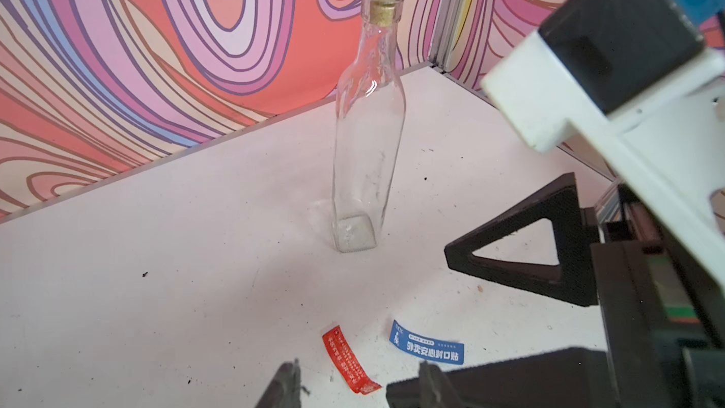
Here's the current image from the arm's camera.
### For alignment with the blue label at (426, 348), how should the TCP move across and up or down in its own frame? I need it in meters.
It's 0.070 meters right and 0.197 meters down in the gripper's frame.

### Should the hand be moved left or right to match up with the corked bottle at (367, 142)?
Right!

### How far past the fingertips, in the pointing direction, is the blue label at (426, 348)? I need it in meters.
Looks like 0.173 meters.

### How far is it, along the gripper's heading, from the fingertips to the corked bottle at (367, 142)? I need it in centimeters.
22.4 centimeters forward.

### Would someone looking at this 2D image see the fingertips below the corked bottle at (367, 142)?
Yes.

